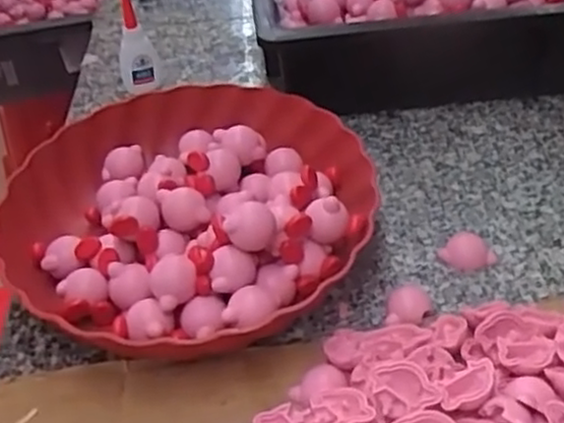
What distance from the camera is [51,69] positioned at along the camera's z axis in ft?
3.368

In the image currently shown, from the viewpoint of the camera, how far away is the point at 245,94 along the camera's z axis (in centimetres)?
55.4

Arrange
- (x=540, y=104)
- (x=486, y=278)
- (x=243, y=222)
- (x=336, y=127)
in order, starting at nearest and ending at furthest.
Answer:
(x=243, y=222) < (x=486, y=278) < (x=336, y=127) < (x=540, y=104)

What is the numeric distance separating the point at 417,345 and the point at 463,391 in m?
0.042

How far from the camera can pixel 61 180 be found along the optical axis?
526 mm

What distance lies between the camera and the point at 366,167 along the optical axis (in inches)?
19.19

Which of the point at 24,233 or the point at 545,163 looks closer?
the point at 24,233

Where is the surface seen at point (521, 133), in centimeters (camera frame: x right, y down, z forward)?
(19.2, -6.3, 57.5)

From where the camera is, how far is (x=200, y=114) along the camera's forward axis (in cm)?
55.4

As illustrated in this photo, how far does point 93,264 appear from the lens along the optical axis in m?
0.465

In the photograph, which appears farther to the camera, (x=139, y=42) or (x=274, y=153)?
(x=139, y=42)

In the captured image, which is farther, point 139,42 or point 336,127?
point 139,42

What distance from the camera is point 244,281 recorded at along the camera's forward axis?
0.431 meters

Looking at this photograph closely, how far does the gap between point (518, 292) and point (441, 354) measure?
0.094 m

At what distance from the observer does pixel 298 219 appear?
44.2 cm

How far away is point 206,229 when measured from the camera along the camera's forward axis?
469mm

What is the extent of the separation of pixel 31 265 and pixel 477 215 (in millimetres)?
302

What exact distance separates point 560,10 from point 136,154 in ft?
1.109

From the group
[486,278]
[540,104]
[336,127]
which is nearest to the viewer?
[486,278]

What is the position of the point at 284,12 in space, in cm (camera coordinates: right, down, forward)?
(0.3, -18.0, 64.8)

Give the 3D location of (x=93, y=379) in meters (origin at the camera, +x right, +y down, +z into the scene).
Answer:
(-0.107, 0.095, 0.432)

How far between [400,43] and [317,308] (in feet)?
0.694

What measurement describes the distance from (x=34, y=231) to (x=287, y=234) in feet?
0.561
